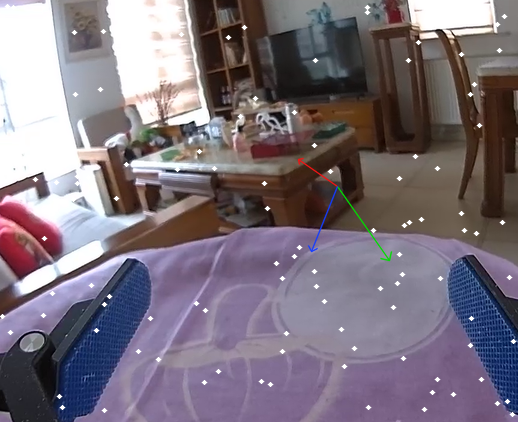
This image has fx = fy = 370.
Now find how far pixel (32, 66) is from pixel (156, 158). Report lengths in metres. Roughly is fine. 1.7 m.
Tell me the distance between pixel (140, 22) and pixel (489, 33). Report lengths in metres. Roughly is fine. 3.5 m.
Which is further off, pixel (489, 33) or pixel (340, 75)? Pixel (340, 75).
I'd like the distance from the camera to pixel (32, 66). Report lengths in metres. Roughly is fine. 2.8 m.
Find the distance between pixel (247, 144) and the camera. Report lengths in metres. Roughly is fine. 2.1 m.
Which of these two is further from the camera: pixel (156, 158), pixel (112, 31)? Pixel (112, 31).
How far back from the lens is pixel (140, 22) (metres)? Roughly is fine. 3.6 m.
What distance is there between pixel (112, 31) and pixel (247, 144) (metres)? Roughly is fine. 2.4 m.
